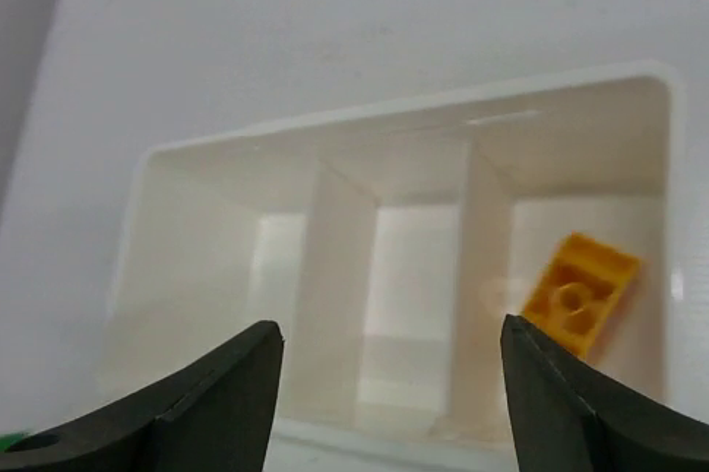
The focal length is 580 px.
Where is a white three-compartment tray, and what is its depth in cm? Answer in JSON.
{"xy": [383, 230], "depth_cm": 34.8}
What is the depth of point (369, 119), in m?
0.262
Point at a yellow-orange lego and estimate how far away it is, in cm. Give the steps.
Location: (588, 278)
Opposite edges: (544, 271), (613, 311)
Size in pixels = √((613 − 544)² + (311 − 271)²) = 80 px
True size ≈ 3.3 cm
Distance from the camera = focal length × true size ÷ size in pixels = 580 × 3.3 ÷ 80 = 23.9 cm
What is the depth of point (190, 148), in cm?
33.1
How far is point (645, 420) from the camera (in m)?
0.081
